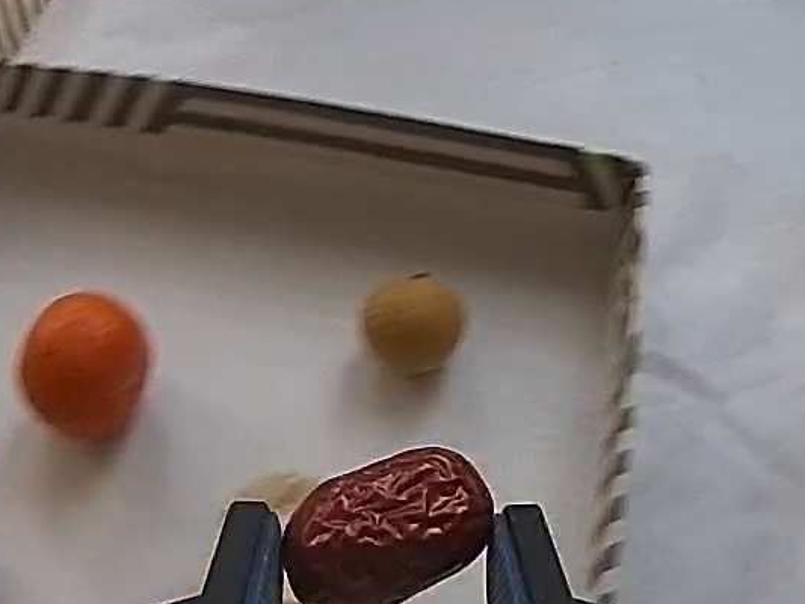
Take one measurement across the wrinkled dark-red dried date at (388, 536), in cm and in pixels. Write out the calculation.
Physical span ≈ 1.9 cm
Opposite edges: (367, 463), (407, 601)
Span in the image = √((407 - 367)² + (601 - 463)²) = 144 px
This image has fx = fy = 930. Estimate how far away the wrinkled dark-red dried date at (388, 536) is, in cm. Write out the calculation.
Depth = focal length × physical span / span in the image = 930 × 1.9 / 144 = 12.3 cm
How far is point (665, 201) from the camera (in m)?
0.265
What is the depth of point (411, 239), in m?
0.249
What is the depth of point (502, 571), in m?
0.108
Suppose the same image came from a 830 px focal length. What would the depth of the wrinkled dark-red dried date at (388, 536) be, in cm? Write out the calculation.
Depth = focal length × physical span / span in the image = 830 × 1.9 / 144 = 11.0 cm
